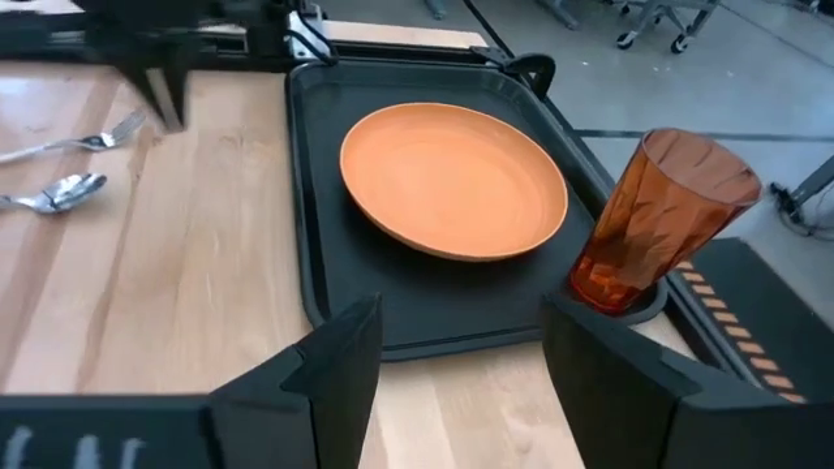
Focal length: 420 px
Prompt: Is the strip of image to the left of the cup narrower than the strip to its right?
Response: no

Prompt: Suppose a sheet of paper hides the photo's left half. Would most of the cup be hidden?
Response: no

